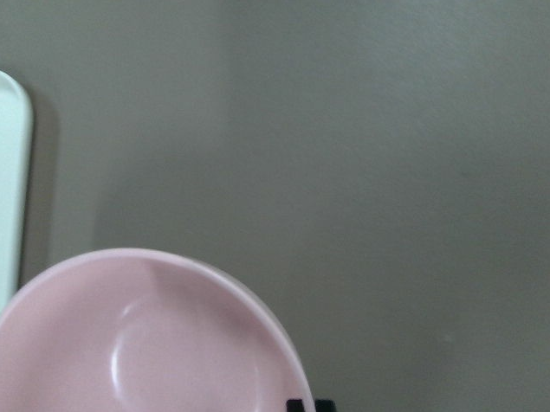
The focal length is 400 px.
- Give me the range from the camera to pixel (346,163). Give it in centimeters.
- 23.7 centimeters, roughly.
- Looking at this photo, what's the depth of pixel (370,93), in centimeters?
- 23.6 centimeters or so.
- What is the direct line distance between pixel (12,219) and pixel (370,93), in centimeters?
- They're about 25.1 centimeters apart.
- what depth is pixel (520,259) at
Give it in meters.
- It's about 0.216 meters away.
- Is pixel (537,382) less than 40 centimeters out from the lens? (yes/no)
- Yes.
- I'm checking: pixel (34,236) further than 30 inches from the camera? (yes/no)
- No.
